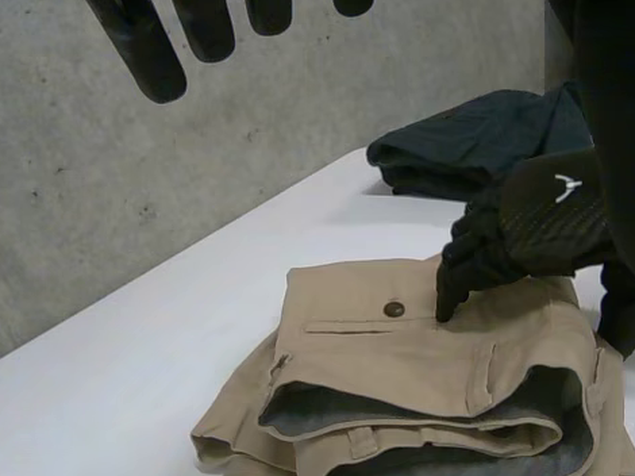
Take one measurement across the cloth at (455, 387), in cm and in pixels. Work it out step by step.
Actual size ~ 25.6 cm
Edges: (205, 415), (621, 370)
Apparent size = sqrt((621 - 205)**2 + (415 - 370)**2) = 418 px
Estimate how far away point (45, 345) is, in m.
0.595
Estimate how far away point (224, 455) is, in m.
0.352
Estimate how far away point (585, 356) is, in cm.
26.0
